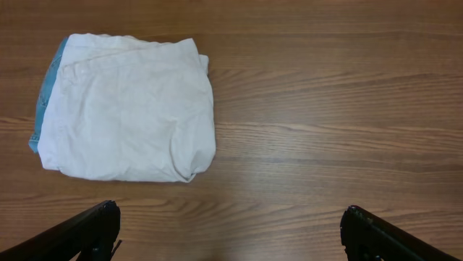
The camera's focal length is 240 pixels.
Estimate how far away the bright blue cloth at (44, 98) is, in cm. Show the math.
Physical span ~ 20.2 cm
Endpoints: (31, 149), (58, 49)
Span in pixels = sqrt((58 - 31)**2 + (149 - 49)**2) = 104 px
Depth = focal length * physical span / span in pixels = 240 * 20.2 / 104 = 46.6 cm
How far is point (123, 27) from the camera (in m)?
0.56
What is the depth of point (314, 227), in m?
0.45
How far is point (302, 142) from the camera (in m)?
0.48
